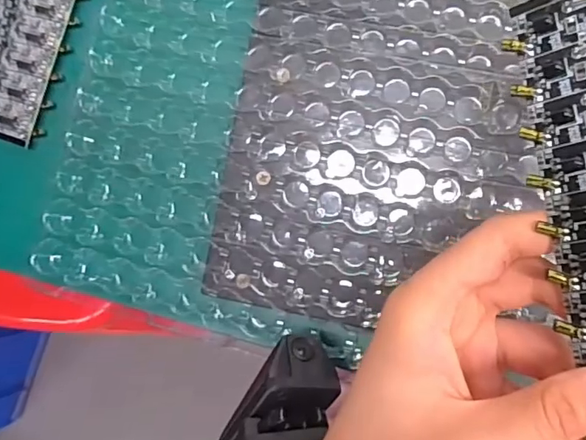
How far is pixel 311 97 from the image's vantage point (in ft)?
0.827

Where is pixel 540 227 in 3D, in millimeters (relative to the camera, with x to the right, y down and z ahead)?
(80, 2, 151)

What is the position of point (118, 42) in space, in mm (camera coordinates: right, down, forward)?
(-85, -90, 273)

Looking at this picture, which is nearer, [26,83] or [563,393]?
[563,393]

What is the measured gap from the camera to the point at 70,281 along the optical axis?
0.271 meters

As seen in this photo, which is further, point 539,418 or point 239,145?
point 239,145

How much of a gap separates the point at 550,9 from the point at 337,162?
0.398 ft

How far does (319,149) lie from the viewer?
0.825ft

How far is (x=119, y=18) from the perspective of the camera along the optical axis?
27.5 centimetres

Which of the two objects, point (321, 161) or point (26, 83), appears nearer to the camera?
point (321, 161)

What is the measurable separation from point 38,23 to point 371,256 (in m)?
0.223

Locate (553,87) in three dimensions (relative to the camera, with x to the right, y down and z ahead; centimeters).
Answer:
(8.6, -4.4, 15.2)

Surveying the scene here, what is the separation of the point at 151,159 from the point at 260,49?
0.079 m

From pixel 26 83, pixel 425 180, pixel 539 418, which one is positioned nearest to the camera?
pixel 539 418

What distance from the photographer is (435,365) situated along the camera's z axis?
150 millimetres

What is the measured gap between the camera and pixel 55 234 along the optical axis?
27.8 cm

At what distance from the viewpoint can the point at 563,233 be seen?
15.0 centimetres

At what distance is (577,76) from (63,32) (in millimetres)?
265

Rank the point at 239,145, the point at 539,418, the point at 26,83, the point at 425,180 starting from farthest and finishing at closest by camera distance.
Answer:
the point at 26,83 > the point at 239,145 > the point at 425,180 > the point at 539,418

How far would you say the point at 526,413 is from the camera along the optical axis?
0.136 meters

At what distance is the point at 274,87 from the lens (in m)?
0.256

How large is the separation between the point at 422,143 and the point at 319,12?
83 millimetres
